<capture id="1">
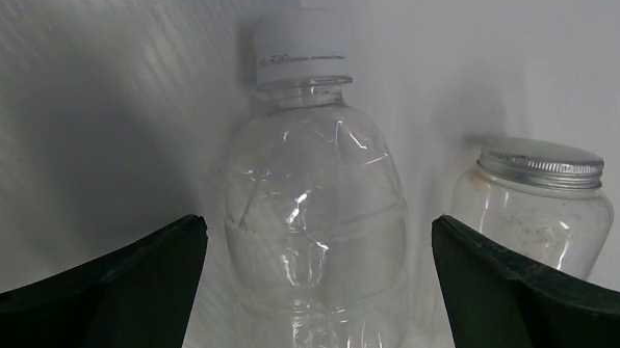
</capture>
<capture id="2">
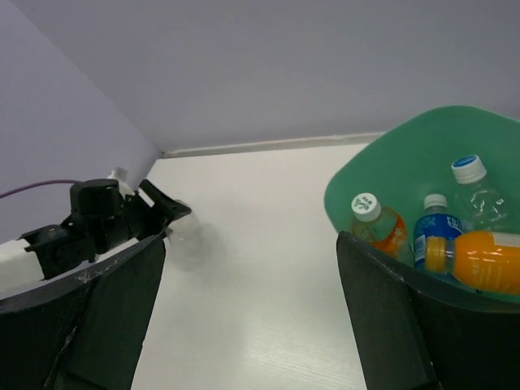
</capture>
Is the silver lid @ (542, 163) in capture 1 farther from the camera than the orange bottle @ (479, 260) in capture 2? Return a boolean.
false
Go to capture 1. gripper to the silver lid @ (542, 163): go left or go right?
right
